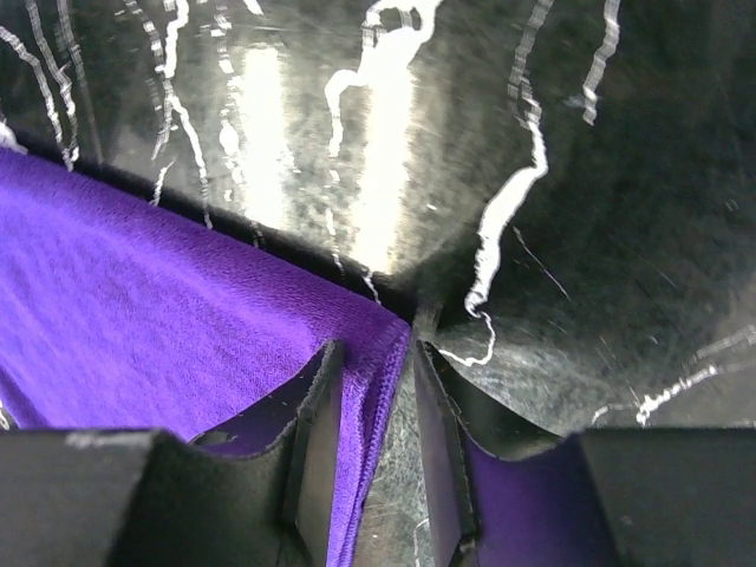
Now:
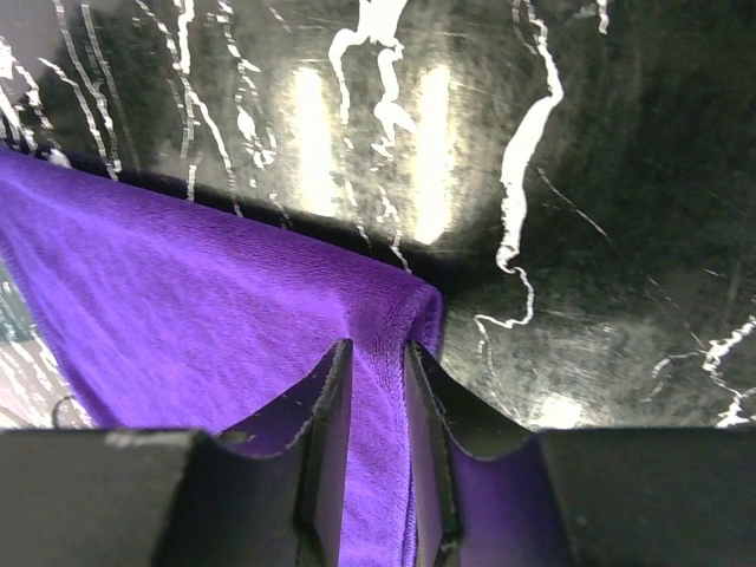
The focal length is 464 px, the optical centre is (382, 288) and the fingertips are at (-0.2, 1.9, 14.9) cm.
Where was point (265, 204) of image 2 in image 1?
[238, 219]
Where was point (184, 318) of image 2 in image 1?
[135, 320]
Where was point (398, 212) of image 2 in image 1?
[376, 247]
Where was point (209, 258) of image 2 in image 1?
[175, 267]
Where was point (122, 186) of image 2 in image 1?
[82, 179]
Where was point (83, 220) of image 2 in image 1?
[30, 208]
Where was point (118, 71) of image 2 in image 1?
[91, 60]
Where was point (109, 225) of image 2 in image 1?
[62, 217]
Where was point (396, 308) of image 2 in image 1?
[369, 343]
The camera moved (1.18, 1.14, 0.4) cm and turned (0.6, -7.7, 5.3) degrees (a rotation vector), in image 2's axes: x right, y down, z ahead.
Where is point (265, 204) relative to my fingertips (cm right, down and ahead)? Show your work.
Same point in image 1: (238, 219)
Lens distortion: small
With the camera's turn undone = (238, 219) rotated by (-0.6, 7.7, -5.3) degrees = (299, 236)
Parallax in x = 299 − 265 = 34 px
Pixels from centre = 299 − 382 = -83 px
Depth = (focal length × move right − pixels from centre × move ahead) / parallax = (464 × 1.18 − (-83) × 0.4) / 34 = (547.52 − (-33.2)) / 34 = 580.72 / 34 = 17.1 cm
Right of the camera = (x − centre x) × depth / focal length = (265 − 382) × 17.1 / 464 = -4.3 cm
Down from the camera = (y − centre y) × depth / focal length = (204 − 288) × 17.1 / 464 = -3.1 cm
Offset = (right, down, depth) − fingertips = (-4.3, -3.1, 17.1) − (-0.2, 1.9, 14.9) = (-4.1, -5.0, 2.2) cm
Would the fingertips close on that exact spot? no
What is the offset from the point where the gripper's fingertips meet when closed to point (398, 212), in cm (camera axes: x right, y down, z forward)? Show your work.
Same point in image 1: (376, 247)
Lens distortion: small
With the camera's turn undone = (376, 247) rotated by (-0.6, 7.7, -5.3) degrees = (435, 249)
Parallax in x = 435 − 398 = 37 px
Pixels from centre = 435 − 382 = 53 px
Depth = (focal length × move right − pixels from centre × move ahead) / parallax = (464 × 1.18 − 53 × 0.4) / 37 = (547.52 − 21.2) / 37 = 526.32 / 37 = 14.2 cm
Right of the camera = (x − centre x) × depth / focal length = (398 − 382) × 14.2 / 464 = 0.5 cm
Down from the camera = (y − centre y) × depth / focal length = (212 − 288) × 14.2 / 464 = -2.3 cm
Offset = (right, down, depth) − fingertips = (0.5, -2.3, 14.2) − (-0.2, 1.9, 14.9) = (0.7, -4.2, -0.7) cm
Would the fingertips close on that exact spot? no
